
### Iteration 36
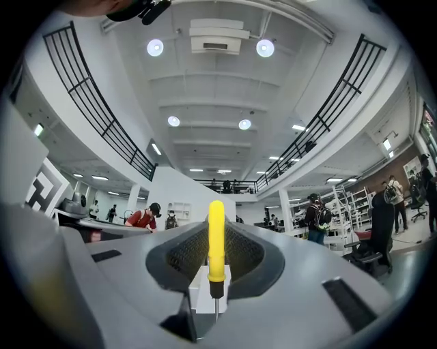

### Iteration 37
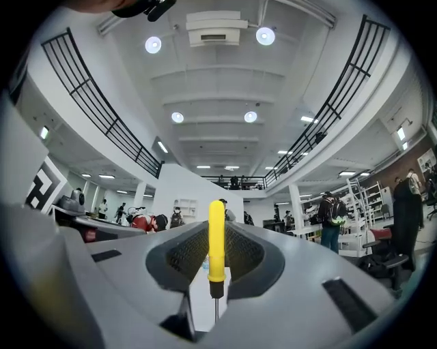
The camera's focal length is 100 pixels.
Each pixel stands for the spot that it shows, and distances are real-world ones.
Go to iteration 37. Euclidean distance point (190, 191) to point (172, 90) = 14.8 ft
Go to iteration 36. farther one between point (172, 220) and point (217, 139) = Point (217, 139)
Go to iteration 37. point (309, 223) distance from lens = 8.5 ft
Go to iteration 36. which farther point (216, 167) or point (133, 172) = Point (216, 167)
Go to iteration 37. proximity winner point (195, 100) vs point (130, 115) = Point (130, 115)
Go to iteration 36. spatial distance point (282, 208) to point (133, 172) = 18.5 ft
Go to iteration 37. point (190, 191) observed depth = 13.2 ft
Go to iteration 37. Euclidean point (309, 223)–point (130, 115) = 24.5 ft
